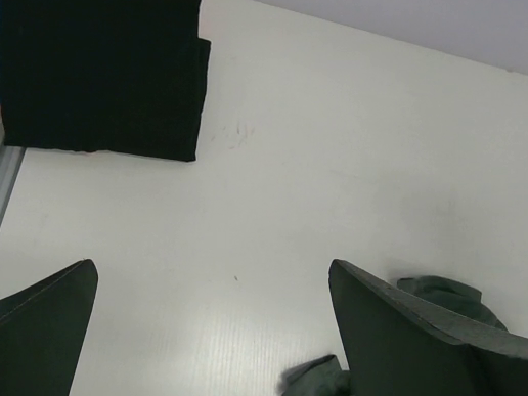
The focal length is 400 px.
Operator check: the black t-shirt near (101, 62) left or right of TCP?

Left

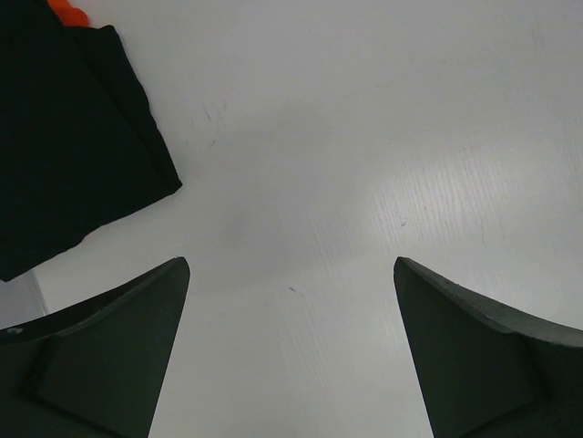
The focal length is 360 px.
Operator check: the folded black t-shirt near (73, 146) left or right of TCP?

Left

